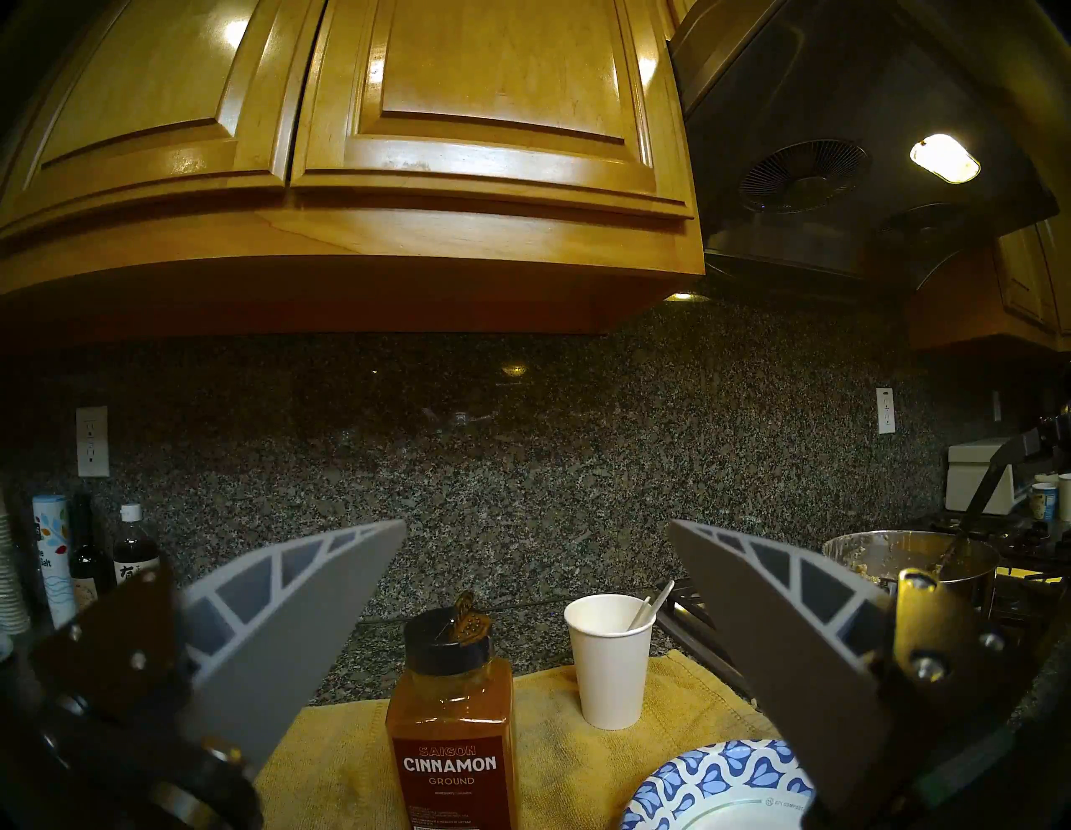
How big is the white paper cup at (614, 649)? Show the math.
Real span ≈ 12.6 cm
Edge pixels: (604, 594), (628, 726)
Apparent span = √((628 - 604)² + (726 - 594)²) = 134 px
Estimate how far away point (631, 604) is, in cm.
40.3
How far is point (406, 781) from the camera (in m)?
0.204
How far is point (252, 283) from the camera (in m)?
0.397
